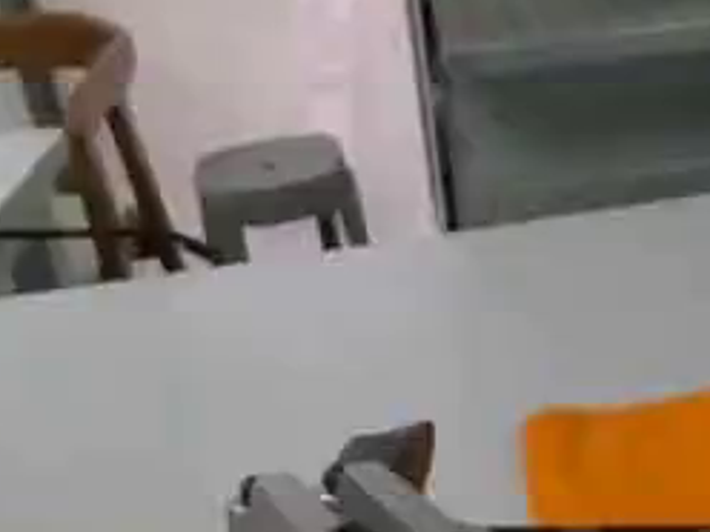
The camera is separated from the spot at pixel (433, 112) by 1191 mm.
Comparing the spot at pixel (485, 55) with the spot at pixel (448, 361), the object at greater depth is the spot at pixel (485, 55).
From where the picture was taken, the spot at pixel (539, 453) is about 400 mm away.
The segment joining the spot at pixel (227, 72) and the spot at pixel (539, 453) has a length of 1578 mm.
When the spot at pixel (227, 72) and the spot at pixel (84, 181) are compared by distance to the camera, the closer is the spot at pixel (84, 181).
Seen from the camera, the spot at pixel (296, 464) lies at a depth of 435 mm.
